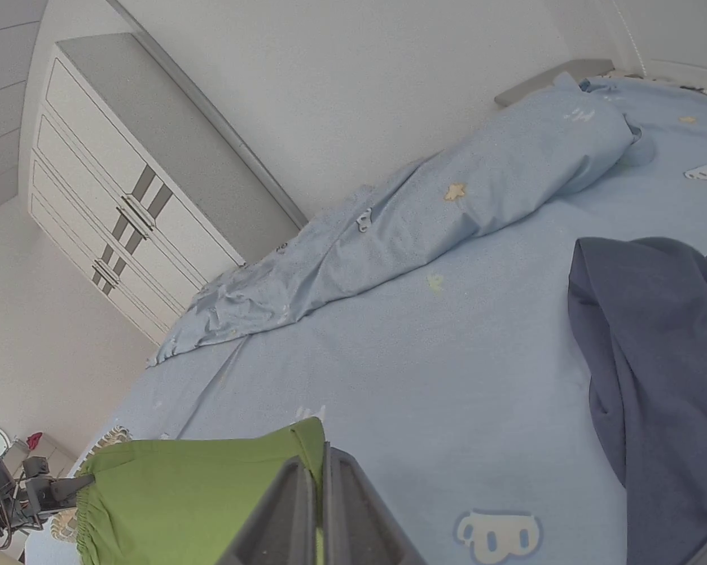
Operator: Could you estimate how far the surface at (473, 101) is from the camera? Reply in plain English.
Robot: Relative to the camera, the surface at (473, 101) sits at a depth of 1.113 m.
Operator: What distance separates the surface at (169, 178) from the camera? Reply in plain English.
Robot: The camera depth at the surface at (169, 178) is 1.085 m.
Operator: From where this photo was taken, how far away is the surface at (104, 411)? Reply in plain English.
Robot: Looking through the camera, the surface at (104, 411) is about 2.144 m away.
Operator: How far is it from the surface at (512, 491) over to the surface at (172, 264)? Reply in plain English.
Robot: Straight-line distance, the surface at (512, 491) to the surface at (172, 264): 1.687 m.
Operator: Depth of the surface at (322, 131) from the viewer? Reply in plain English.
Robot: From where the picture was taken, the surface at (322, 131) is about 1.347 m away.
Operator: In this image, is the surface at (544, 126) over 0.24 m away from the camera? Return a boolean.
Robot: true
